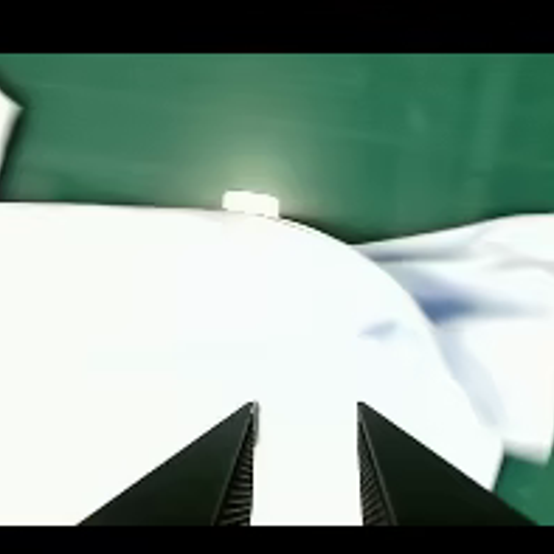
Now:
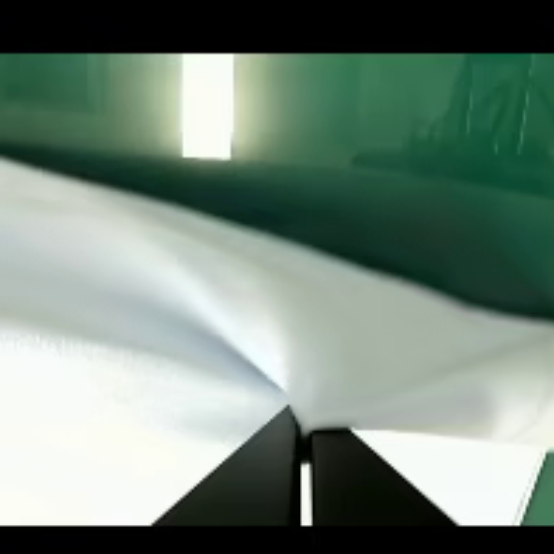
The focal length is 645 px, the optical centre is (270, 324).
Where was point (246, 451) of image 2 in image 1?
on the gripper
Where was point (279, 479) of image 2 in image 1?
on the gripper
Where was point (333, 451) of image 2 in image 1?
on the gripper
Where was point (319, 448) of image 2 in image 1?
on the gripper
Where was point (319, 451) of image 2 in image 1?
on the gripper
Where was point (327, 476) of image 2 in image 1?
on the gripper
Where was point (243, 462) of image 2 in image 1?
on the gripper
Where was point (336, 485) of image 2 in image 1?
on the gripper
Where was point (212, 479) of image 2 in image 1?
on the gripper
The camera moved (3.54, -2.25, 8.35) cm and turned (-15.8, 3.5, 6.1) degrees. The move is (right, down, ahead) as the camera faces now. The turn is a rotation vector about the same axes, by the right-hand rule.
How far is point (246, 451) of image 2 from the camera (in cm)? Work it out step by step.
Match in image 1: it moves with the camera, so can't triangulate
Depth ~ 13.4 cm
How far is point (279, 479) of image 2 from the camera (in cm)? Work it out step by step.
Match in image 1: it moves with the camera, so can't triangulate
Depth ~ 12.2 cm
